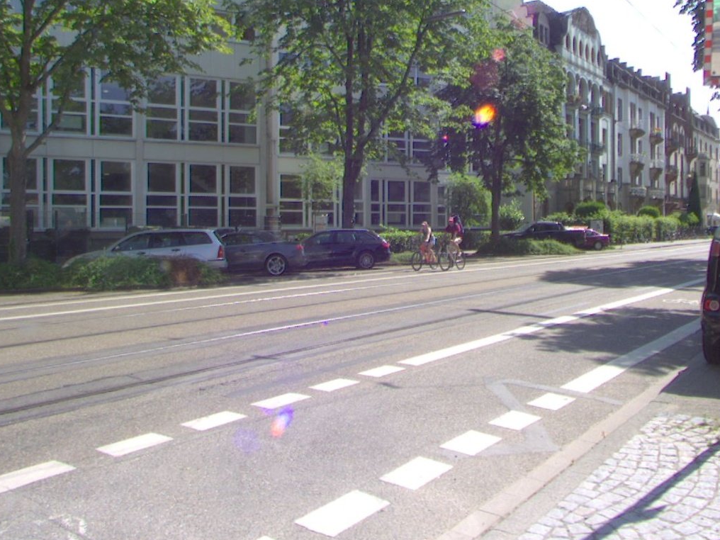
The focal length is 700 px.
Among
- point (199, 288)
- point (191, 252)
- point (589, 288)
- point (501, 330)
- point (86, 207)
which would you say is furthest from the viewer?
point (86, 207)

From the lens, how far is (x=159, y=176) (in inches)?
1365

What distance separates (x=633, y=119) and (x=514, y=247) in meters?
45.8

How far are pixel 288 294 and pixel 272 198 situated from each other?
74.8ft

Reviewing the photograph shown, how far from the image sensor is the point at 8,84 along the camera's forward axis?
17893 millimetres

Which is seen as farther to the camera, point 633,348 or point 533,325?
point 533,325

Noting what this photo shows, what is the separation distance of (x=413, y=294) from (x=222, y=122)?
64.5ft

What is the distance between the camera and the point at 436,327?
999cm

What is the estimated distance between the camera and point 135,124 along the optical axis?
29762 mm

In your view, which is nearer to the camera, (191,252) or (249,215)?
(191,252)

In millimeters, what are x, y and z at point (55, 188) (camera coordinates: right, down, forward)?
(-12400, -3219, 28595)

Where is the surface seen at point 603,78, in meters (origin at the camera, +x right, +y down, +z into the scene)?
(23.43, -17.68, 65.29)

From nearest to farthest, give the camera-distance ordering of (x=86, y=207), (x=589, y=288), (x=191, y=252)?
(x=589, y=288) → (x=191, y=252) → (x=86, y=207)

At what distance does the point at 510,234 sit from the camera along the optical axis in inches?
1567

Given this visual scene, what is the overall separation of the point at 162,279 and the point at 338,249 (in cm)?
830

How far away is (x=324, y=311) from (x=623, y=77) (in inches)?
2835

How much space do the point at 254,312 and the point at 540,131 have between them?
25777 mm

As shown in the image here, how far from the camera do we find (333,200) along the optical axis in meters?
38.2

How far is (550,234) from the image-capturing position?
40.1 m

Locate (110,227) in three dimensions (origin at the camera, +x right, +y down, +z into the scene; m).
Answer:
(-10.47, -1.76, 29.58)

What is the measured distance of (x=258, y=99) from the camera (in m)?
32.1

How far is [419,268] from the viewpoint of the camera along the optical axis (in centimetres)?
2430

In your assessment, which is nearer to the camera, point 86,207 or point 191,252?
point 191,252
